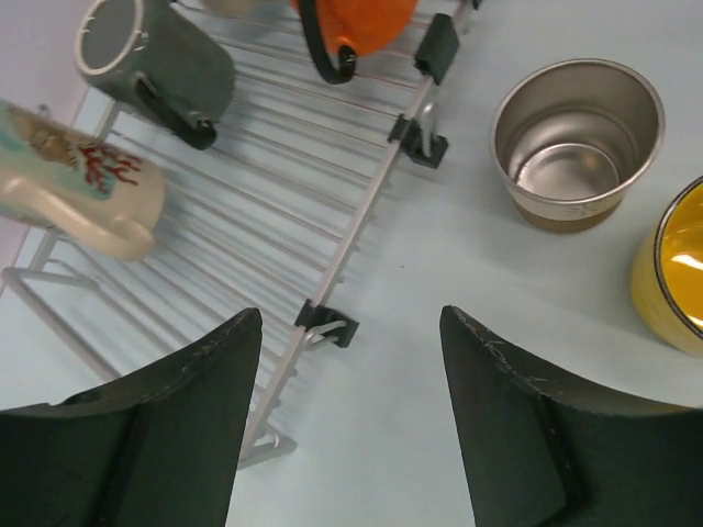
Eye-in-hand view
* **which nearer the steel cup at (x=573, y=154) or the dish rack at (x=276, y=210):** the steel cup
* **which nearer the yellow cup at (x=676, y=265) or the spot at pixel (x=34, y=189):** the yellow cup at (x=676, y=265)
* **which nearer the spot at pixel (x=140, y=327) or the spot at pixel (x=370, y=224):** the spot at pixel (x=370, y=224)
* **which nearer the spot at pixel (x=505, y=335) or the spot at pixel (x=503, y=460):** the spot at pixel (x=503, y=460)
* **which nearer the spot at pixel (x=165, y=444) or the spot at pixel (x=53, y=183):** the spot at pixel (x=165, y=444)
